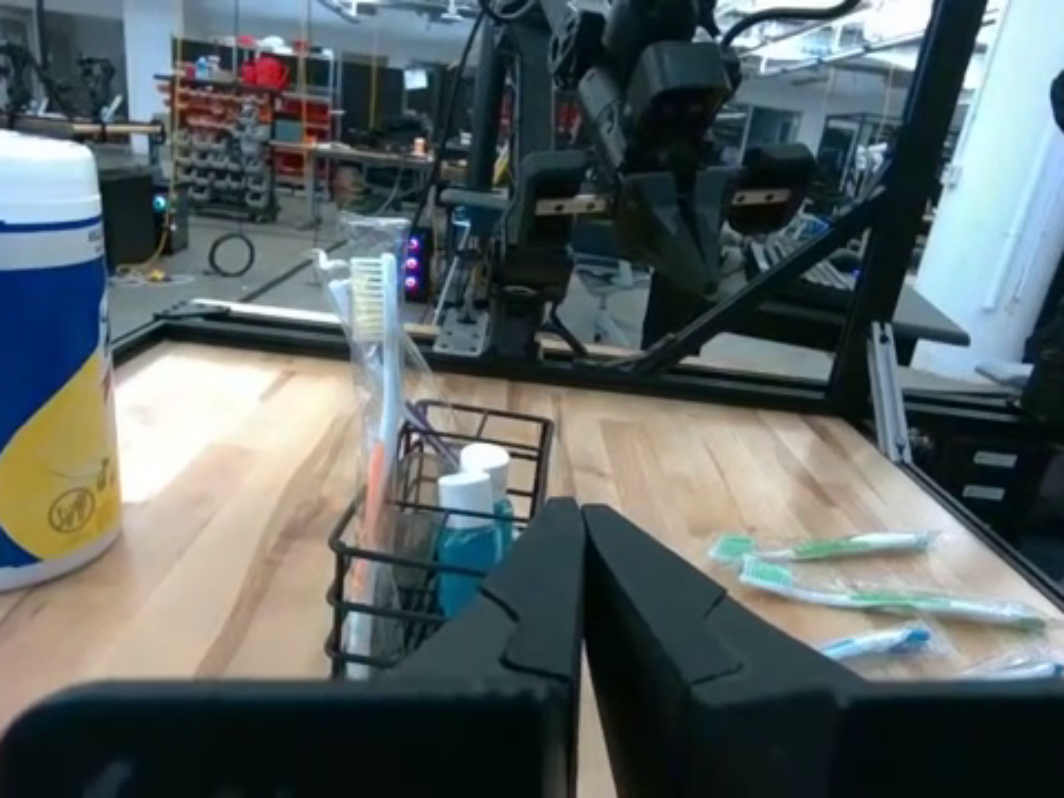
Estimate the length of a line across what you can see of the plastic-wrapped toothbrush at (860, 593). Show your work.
Actual span ≈ 18.8 cm
Endpoints: (742, 573), (1043, 624)
Span in the image = √((1043 - 742)² + (624 - 573)²) = 305 px
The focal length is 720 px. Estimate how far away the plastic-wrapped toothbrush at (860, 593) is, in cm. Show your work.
Distance = focal length · actual span / span in the image = 720 · 18.8 / 305 = 44.4 cm
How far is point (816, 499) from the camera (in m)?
0.579
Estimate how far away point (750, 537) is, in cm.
51.2
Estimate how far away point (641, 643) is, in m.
0.071
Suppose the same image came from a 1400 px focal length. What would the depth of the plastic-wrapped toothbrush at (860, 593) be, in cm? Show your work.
Distance = focal length · actual span / span in the image = 1400 · 18.8 / 305 = 86.3 cm
